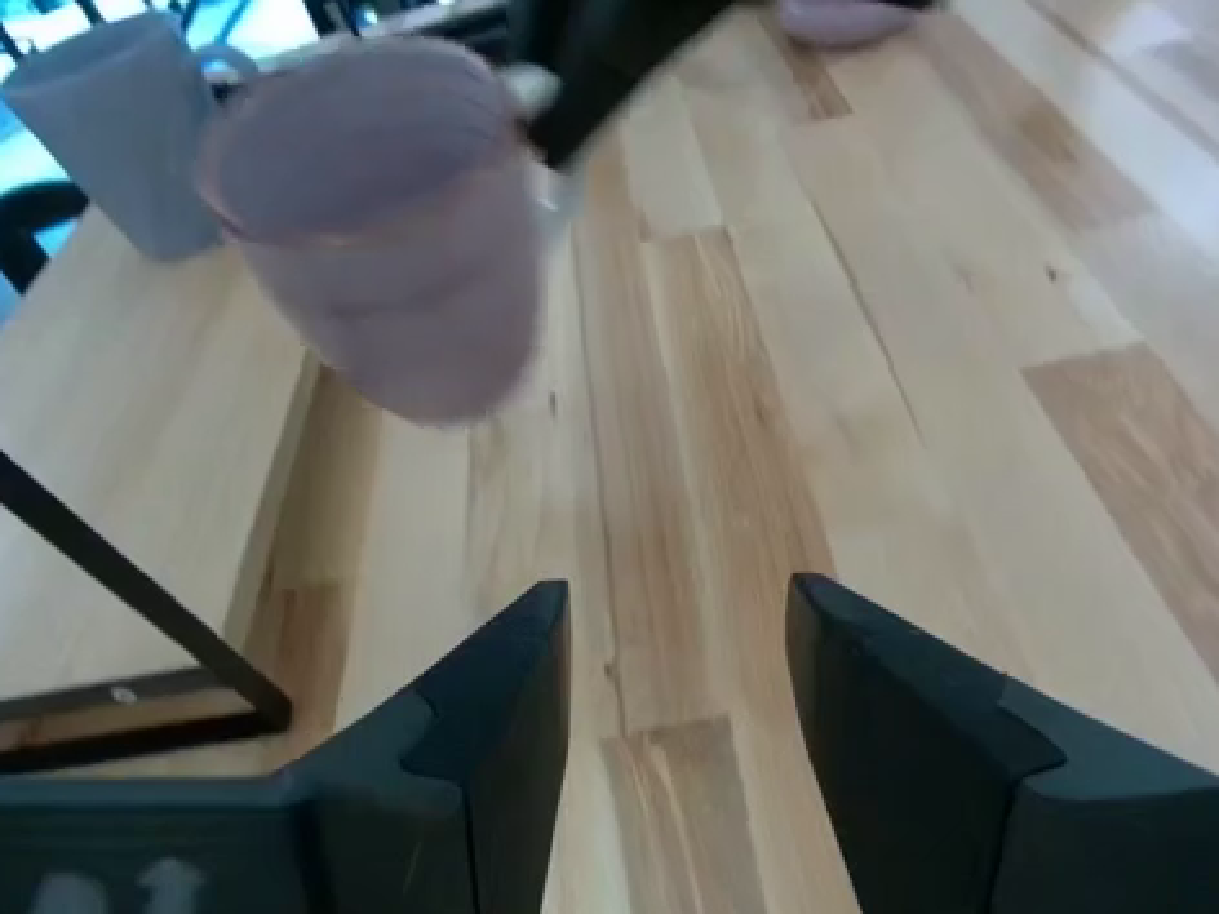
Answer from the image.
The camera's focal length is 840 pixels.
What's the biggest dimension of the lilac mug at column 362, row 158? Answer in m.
0.115 meters
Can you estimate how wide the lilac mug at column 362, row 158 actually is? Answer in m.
0.077 meters
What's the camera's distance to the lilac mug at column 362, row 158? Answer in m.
0.243 meters
